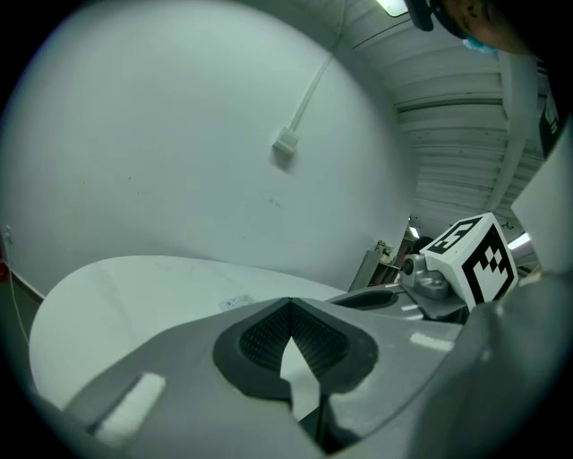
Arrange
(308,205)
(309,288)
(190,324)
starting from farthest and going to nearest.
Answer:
(308,205), (309,288), (190,324)

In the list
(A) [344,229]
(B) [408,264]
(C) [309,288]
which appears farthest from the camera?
(A) [344,229]

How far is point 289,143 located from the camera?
49.9 cm

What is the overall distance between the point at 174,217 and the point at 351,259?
3.665 feet

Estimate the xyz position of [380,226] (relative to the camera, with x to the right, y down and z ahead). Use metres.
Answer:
(0.845, -0.040, 1.097)

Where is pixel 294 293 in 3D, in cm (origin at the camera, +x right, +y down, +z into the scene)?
(2.6, 25.4, 51.5)

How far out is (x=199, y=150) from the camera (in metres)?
0.395

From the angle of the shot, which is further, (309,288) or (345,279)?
(345,279)

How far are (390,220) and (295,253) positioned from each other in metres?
1.149

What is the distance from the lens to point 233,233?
1.750 feet

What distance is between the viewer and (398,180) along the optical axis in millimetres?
1125

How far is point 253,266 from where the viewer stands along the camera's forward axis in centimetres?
61.4

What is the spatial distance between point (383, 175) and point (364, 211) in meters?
0.400

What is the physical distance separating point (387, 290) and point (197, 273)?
1.608ft

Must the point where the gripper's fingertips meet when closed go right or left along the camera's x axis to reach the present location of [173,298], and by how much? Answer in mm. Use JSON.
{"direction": "left", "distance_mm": 285}

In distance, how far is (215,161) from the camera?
433 millimetres

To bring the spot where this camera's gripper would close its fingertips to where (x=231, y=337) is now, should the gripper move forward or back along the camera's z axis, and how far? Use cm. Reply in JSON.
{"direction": "back", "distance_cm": 5.8}

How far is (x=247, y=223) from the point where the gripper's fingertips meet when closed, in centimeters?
48.3

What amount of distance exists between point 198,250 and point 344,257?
2.950ft

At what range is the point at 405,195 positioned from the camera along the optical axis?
1.287 metres

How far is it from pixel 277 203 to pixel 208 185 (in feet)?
0.954

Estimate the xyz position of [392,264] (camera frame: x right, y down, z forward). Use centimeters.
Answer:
(119.0, 38.8, 128.6)

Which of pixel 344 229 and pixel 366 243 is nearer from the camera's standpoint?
pixel 344 229

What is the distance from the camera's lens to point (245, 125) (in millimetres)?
442

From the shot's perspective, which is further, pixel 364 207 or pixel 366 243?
pixel 366 243

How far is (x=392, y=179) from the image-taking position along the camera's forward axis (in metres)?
1.047

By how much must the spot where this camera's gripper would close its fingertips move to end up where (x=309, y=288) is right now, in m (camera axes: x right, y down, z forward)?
(0.095, 0.221, 0.501)
